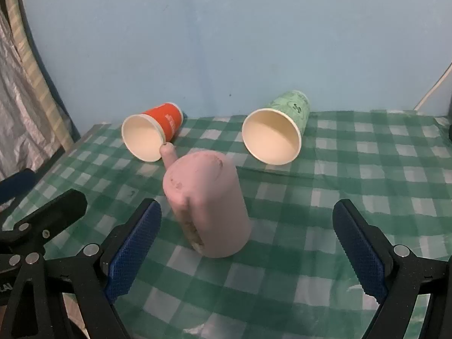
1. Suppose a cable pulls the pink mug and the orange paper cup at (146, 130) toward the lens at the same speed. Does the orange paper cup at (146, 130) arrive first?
no
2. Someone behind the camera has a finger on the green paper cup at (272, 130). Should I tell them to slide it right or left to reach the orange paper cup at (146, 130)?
left
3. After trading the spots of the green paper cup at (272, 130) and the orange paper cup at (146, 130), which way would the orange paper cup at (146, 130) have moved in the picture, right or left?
right
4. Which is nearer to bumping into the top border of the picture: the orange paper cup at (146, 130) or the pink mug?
the orange paper cup
